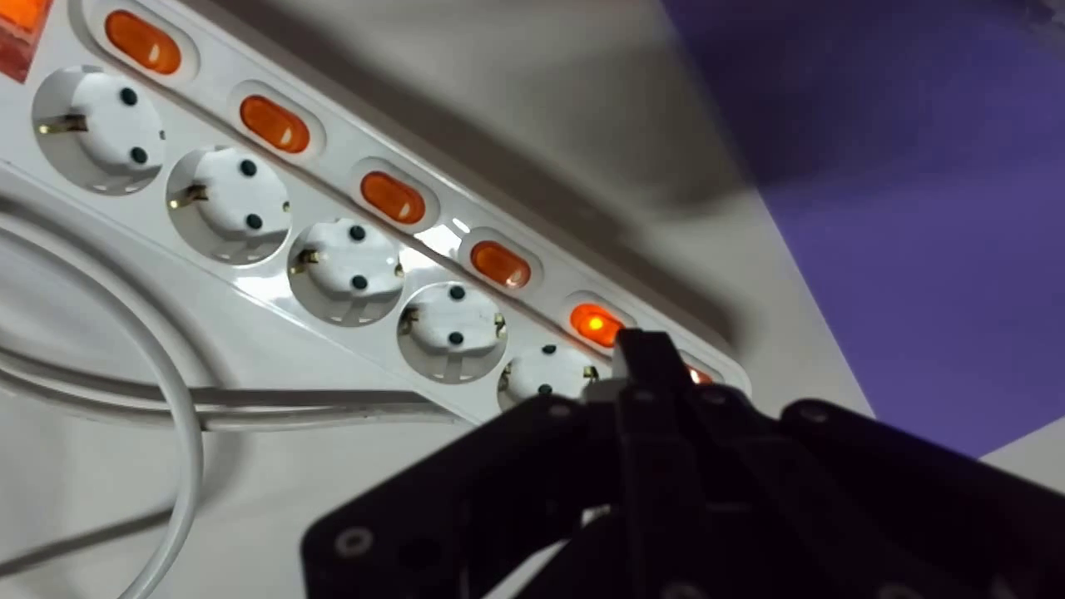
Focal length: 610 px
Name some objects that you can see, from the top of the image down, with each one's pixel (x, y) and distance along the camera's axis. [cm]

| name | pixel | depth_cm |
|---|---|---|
| white power strip | [151, 123] | 20.4 |
| purple sheet | [908, 156] | 23.8 |
| white power cable | [95, 279] | 23.6 |
| white power cable | [213, 418] | 25.6 |

